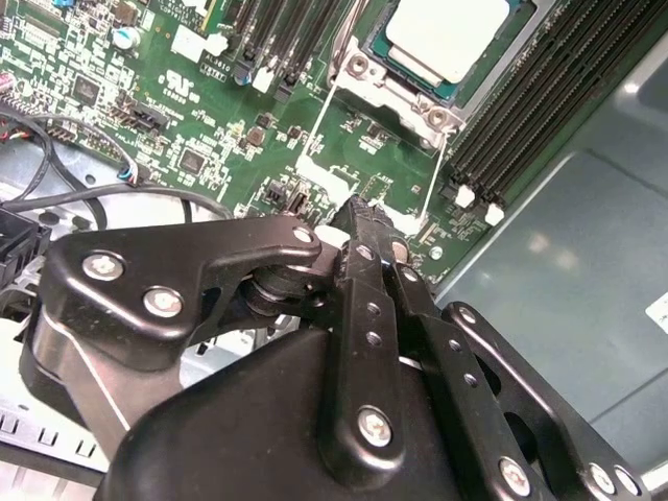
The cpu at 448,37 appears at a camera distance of 18 cm.
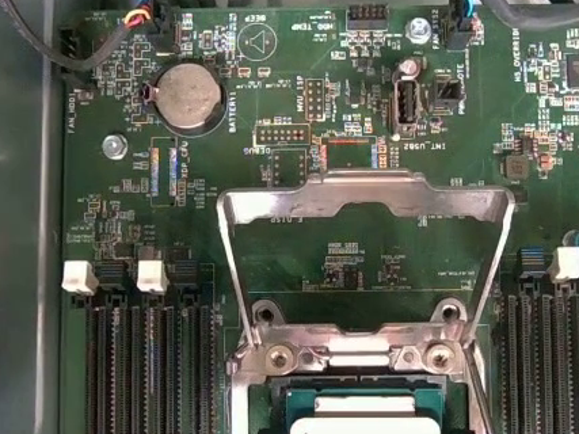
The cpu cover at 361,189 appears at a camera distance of 16 cm.
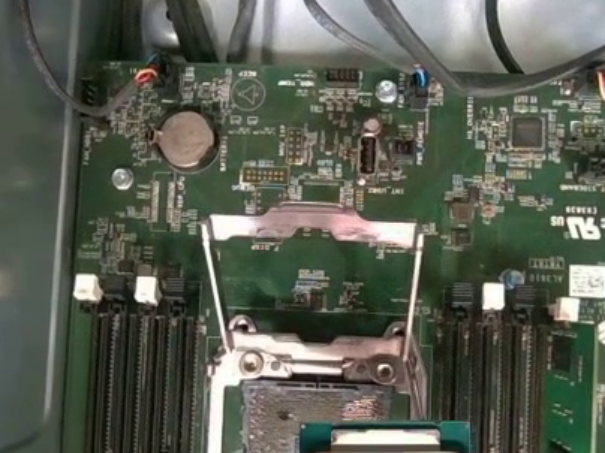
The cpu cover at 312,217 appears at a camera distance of 21 cm.
